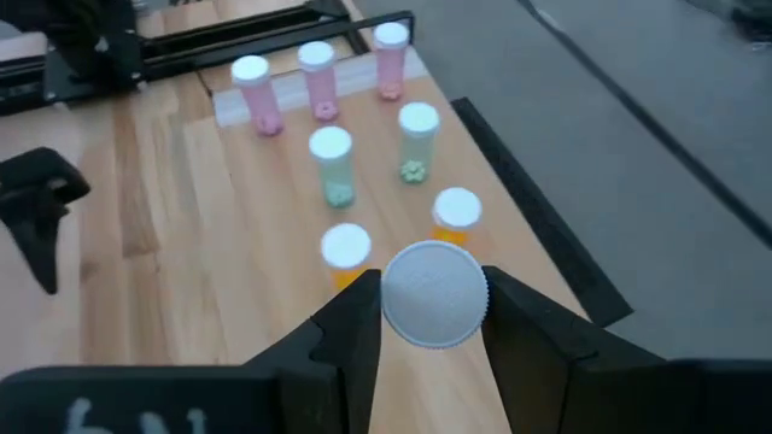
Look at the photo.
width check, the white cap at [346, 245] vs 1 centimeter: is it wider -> yes
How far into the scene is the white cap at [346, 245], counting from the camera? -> approximately 21.0 centimeters
